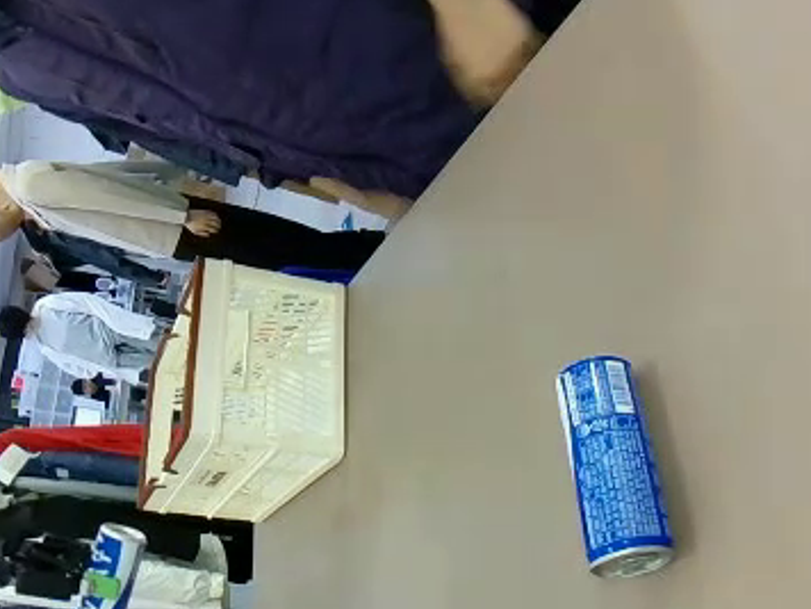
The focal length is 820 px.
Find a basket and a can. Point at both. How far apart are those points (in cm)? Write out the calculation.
Basket: pixel (244, 407), depth ≈ 98.8 cm
Can: pixel (609, 448), depth ≈ 47.7 cm
Difference across the image ≈ 27.7 cm
Depth difference = 98.8 - 47.7 = 51.1 cm
Total distance = √(difference across the image² + depth difference²) = √(27.7² + 51.1²) = 58.1 cm
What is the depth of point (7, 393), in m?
6.59
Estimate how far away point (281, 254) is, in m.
3.01
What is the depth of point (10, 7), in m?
0.72
